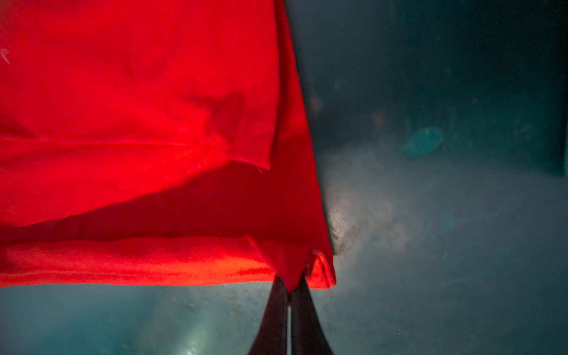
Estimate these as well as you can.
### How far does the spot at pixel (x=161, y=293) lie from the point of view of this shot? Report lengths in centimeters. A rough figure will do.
20

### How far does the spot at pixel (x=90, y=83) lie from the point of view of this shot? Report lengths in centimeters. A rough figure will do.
13

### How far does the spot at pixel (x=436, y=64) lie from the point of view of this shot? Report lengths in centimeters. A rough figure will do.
10

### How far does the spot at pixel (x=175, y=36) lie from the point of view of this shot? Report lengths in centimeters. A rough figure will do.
12

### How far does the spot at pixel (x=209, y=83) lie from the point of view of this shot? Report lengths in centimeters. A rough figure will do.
12

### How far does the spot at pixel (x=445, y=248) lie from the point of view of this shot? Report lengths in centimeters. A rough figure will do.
13

